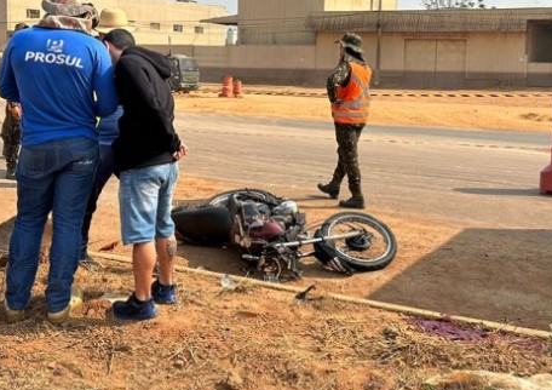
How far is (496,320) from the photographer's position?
16.5ft

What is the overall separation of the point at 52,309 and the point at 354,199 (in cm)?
453

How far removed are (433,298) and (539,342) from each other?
1.14 metres

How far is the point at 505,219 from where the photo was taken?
834 centimetres

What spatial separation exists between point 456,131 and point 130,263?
1658cm

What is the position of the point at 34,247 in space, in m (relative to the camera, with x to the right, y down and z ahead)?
(-1.42, 0.30, 4.57)

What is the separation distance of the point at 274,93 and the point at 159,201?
36.6 m

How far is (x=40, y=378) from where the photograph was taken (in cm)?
388

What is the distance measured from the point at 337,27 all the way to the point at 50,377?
52.0 metres

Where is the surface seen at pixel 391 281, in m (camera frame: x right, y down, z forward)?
(0.88, 0.65, 5.84)

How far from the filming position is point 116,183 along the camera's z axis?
31.8 ft

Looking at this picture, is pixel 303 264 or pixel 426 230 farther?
pixel 426 230

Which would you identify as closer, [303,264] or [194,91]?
[303,264]

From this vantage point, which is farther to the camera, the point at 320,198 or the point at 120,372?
the point at 320,198

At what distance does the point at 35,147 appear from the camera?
4371 millimetres

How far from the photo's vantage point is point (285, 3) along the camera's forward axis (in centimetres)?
5870

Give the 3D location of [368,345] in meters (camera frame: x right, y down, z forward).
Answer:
(0.52, 0.84, 4.35)

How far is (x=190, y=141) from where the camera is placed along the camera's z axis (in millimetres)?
15555

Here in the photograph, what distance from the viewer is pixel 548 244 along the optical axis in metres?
7.21

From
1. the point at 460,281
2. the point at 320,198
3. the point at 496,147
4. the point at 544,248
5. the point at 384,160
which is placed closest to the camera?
the point at 460,281

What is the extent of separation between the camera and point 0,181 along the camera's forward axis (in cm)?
998

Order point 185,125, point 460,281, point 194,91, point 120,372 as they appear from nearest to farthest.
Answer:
point 120,372 → point 460,281 → point 185,125 → point 194,91

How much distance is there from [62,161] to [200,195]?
4.67 metres
